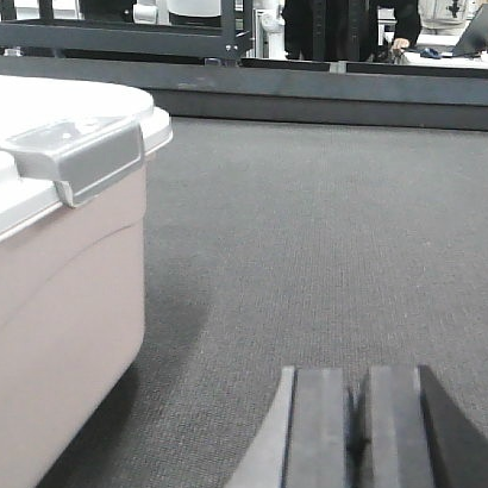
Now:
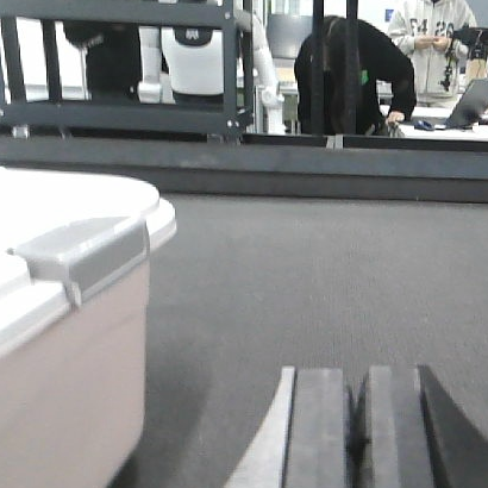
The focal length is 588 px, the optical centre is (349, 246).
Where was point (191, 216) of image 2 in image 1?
[189, 138]
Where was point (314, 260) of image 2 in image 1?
[316, 184]
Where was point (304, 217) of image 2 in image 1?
[305, 142]
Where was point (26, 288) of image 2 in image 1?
[13, 182]
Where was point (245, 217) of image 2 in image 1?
[245, 141]
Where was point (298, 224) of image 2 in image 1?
[299, 149]
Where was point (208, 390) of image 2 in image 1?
[209, 307]
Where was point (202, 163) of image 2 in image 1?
[201, 85]
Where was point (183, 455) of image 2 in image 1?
[184, 366]
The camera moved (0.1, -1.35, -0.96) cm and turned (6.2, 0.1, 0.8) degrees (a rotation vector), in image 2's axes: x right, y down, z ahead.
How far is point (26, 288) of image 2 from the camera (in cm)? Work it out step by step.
Same point in image 1: (13, 182)
Lens distortion: small
Without the rotation = (13, 182) rotated by (-6.2, -0.1, -0.8) degrees = (13, 251)
Parallax in y = 251 - 288 = -37 px
Pixels from centre = 251 - 246 = 5 px
Depth = (focal length * move down - pixels from centre * move ahead) / parallax = (588 * (-1.35) - 5 * (-0.96)) / (-37) = (-793.8 - (-4.8)) / (-37) = -789 / (-37) = 21.3 cm
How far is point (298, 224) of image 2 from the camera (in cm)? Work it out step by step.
Same point in image 1: (299, 149)
Lens distortion: small
Without the rotation = (299, 149) rotated by (-6.2, -0.1, -0.8) degrees = (298, 214)
Parallax in y = 214 - 224 = -10 px
Pixels from centre = 214 - 246 = -32 px
Depth = (focal length * move down - pixels from centre * move ahead) / parallax = (588 * (-1.35) - (-32) * (-0.96)) / (-10) = (-793.8 - 30.72) / (-10) = -824.52 / (-10) = 82.5 cm
